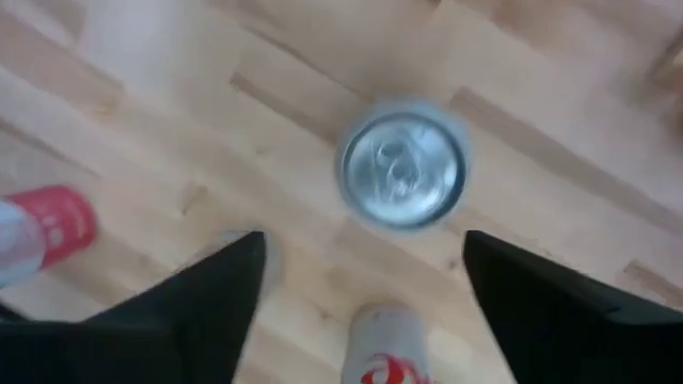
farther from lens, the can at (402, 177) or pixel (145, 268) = pixel (145, 268)
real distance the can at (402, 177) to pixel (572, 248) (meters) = 0.195
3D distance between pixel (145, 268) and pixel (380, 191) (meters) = 0.272
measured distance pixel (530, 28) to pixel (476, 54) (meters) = 0.038
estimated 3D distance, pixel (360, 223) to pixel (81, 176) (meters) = 0.255
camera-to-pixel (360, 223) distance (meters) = 0.284
